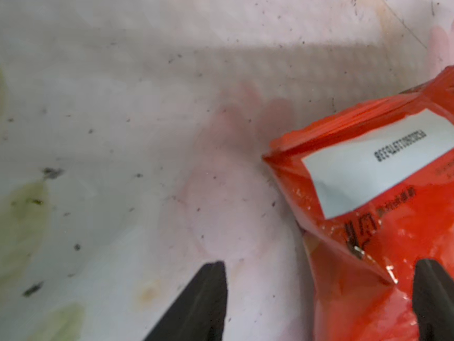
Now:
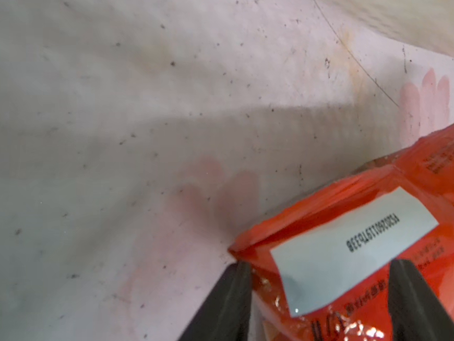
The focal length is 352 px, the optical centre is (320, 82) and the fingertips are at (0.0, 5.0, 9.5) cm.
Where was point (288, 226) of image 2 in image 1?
[317, 137]
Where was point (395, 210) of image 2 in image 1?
[422, 127]
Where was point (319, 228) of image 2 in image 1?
[347, 141]
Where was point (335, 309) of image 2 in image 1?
[367, 212]
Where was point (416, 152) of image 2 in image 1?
[442, 79]
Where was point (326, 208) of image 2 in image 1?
[354, 124]
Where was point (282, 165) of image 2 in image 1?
[315, 96]
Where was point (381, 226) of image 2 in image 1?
[408, 140]
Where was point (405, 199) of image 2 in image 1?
[432, 118]
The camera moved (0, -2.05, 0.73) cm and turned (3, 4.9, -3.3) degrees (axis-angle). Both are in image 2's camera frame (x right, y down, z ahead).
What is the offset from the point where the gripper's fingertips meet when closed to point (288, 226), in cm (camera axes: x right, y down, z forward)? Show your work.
Same point in image 1: (317, 137)
Lens distortion: small, but non-square pixels can throw off triangulation
Depth by eye ≈ 12.0 cm
Right of the camera ≈ -1.1 cm
Down from the camera ≈ 4.6 cm
From the fingertips = (right, down, depth) − fingertips = (-1.1, 4.6, 12.0) − (0.0, 5.0, 9.5) = (-1.1, -0.4, 2.5) cm
Between the fingers? no
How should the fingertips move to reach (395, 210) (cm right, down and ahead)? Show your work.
Same point in image 1: (422, 127)
Lens distortion: small, but non-square pixels can throw off triangulation
Depth by eye ≈ 13.2 cm
Right of the camera ≈ 2.8 cm
Down from the camera ≈ 4.5 cm
From the fingertips = (right, down, depth) − fingertips = (2.8, 4.5, 13.2) − (0.0, 5.0, 9.5) = (2.8, -0.5, 3.7) cm
Between the fingers? no
